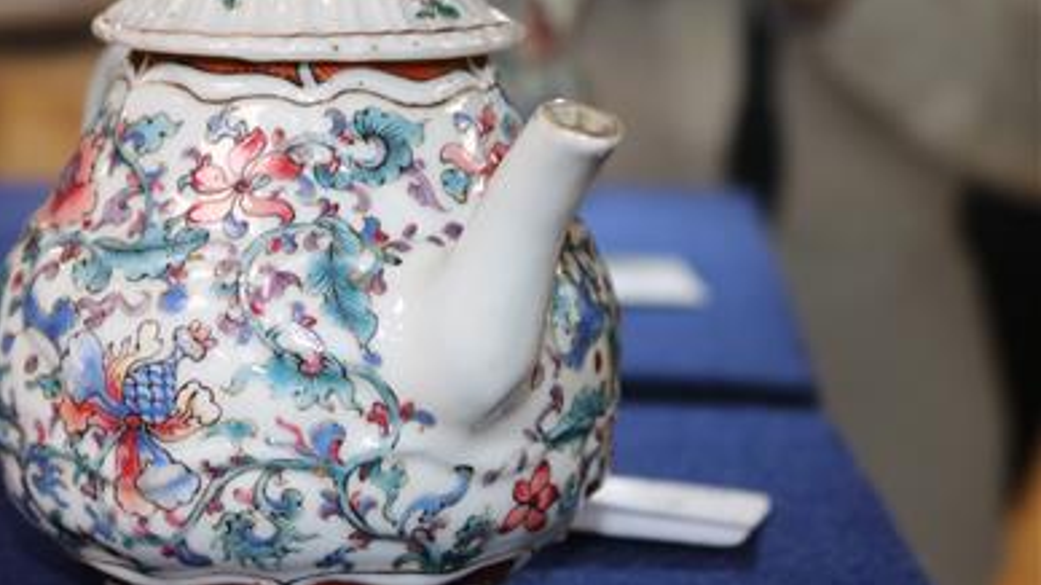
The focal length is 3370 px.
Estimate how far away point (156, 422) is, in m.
0.577
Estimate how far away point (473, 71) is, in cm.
61.1
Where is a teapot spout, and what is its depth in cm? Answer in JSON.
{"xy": [500, 269], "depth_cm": 56.8}
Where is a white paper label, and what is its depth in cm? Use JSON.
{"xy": [672, 511], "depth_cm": 66.5}
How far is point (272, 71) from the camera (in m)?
0.593
